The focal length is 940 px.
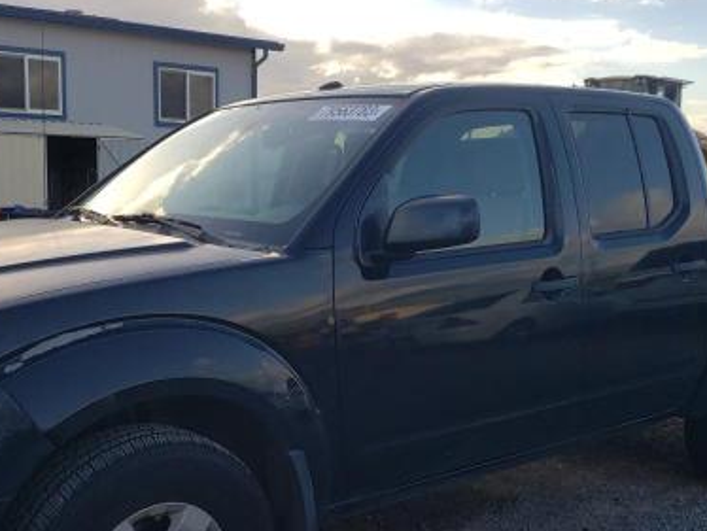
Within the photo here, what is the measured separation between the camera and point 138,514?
2.50 meters

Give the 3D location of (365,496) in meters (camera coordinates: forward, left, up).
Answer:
(3.17, -0.04, -0.79)

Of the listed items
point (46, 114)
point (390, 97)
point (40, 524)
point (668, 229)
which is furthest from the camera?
point (46, 114)

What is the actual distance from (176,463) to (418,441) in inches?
39.5

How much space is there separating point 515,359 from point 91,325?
64.8 inches

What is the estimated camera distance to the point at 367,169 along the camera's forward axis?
317cm

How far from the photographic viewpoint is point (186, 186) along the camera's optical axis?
11.9 feet

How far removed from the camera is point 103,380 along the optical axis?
243 centimetres

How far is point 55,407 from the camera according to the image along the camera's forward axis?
2.35m

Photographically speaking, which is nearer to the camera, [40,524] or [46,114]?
[40,524]

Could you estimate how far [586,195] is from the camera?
3830mm

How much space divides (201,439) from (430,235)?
95 cm

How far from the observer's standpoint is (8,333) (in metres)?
2.35

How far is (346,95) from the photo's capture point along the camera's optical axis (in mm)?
3694

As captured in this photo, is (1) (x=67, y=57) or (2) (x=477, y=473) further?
(1) (x=67, y=57)

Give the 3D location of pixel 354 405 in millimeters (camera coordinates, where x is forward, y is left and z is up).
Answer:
(3036, -3, -455)

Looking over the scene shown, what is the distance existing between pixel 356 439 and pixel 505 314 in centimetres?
75

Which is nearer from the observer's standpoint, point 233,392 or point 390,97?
point 233,392

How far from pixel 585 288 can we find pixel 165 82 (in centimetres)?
1646

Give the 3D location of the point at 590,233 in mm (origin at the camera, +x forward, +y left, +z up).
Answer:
(3783, -935, 124)

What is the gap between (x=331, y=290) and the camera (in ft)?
9.72

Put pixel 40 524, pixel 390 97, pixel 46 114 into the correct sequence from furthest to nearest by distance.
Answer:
pixel 46 114, pixel 390 97, pixel 40 524

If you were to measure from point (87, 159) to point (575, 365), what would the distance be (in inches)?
611
